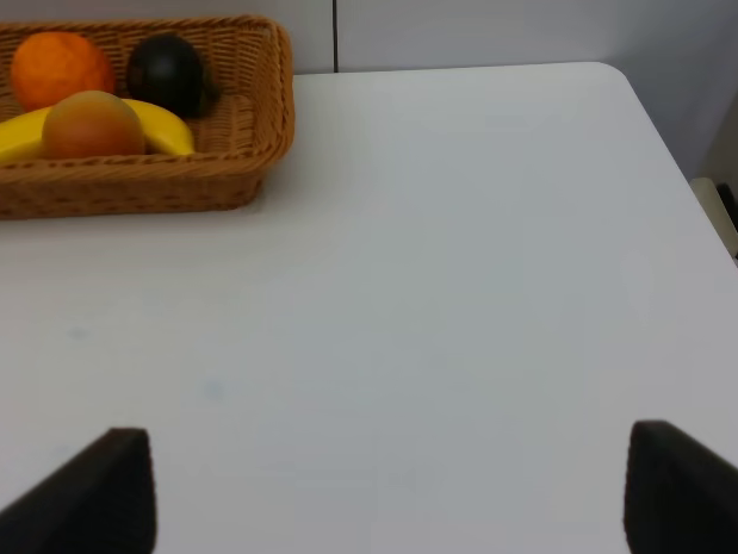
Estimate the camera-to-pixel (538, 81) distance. 64.0 centimeters or so.
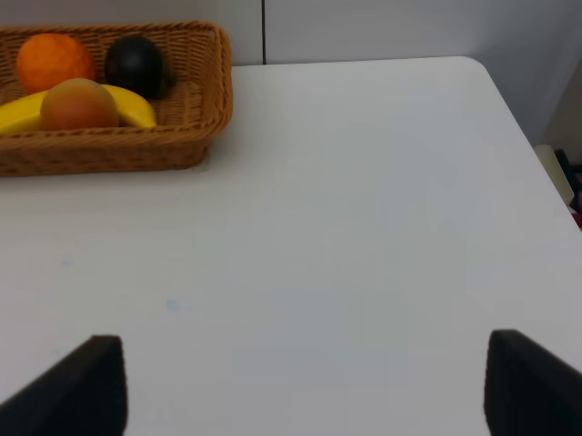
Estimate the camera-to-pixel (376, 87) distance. 61.9 centimeters or so.
